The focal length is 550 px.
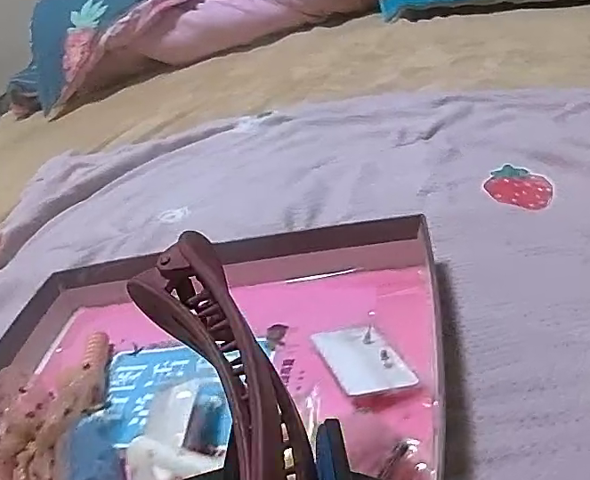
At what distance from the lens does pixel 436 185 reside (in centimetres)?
44.1

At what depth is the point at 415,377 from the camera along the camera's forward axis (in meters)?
0.272

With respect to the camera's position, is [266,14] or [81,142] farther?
[266,14]

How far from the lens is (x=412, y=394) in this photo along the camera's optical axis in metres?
0.269

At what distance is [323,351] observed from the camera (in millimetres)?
298

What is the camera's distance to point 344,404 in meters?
0.275

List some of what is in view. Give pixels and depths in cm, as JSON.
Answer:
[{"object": "maroon hair clip", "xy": [246, 394], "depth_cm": 10.6}]

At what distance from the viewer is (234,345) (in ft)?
0.390

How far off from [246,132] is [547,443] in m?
0.515

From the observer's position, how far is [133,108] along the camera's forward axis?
1.066 metres

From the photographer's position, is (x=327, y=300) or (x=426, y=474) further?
(x=327, y=300)

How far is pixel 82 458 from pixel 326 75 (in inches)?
28.70

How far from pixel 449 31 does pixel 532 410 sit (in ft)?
2.803

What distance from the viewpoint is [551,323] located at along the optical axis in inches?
11.01

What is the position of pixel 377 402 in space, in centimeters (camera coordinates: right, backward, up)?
(4.3, -27.0, -8.3)

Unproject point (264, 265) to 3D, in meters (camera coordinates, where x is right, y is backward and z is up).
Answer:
(-0.022, -0.390, -0.018)

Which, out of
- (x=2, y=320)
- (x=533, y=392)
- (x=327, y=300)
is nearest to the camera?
(x=533, y=392)

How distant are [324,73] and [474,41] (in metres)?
0.260
